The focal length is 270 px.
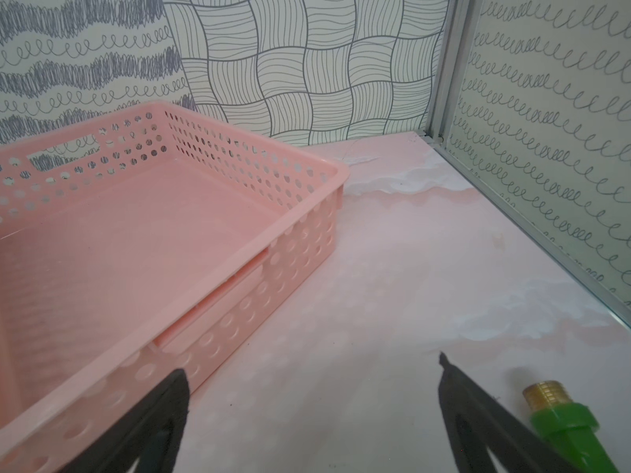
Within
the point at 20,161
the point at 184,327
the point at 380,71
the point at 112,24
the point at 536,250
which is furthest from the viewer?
the point at 380,71

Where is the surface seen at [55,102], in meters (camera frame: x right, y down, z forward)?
(-0.369, -0.177, 0.367)

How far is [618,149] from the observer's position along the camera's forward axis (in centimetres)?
23.2

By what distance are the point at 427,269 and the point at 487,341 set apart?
67 mm

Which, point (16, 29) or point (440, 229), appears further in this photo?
point (16, 29)

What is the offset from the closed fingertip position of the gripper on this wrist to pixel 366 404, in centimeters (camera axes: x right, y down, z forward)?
(3.4, 5.0, 7.5)

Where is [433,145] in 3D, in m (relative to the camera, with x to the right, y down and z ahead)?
(0.193, -0.140, 0.437)

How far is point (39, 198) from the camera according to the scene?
311 mm

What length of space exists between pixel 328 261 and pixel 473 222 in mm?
156

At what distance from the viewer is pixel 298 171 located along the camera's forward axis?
23.9 centimetres

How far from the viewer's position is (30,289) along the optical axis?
23.7 cm

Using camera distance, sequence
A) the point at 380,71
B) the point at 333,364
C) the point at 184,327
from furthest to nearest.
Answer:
1. the point at 380,71
2. the point at 333,364
3. the point at 184,327

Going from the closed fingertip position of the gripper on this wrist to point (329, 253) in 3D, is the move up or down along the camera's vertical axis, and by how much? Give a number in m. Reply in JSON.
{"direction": "up", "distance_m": 0.035}

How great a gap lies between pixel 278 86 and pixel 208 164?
162 millimetres

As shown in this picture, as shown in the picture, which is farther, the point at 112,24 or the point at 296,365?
the point at 112,24

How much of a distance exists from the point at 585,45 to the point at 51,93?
0.625 meters

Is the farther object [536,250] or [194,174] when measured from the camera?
[194,174]

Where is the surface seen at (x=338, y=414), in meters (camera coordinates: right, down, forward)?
(0.015, 0.104, 0.167)

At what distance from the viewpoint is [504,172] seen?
357 millimetres

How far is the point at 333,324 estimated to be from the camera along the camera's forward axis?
209 millimetres

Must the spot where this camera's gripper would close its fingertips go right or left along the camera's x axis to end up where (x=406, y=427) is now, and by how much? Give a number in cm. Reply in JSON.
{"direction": "right", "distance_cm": 5.6}

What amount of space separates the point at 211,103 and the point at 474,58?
1.267 feet

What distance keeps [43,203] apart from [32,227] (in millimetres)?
28

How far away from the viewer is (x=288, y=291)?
0.693 ft

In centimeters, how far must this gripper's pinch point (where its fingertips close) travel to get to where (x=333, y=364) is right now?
10.0

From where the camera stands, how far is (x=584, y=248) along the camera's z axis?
0.275m

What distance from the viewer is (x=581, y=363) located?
17.4cm
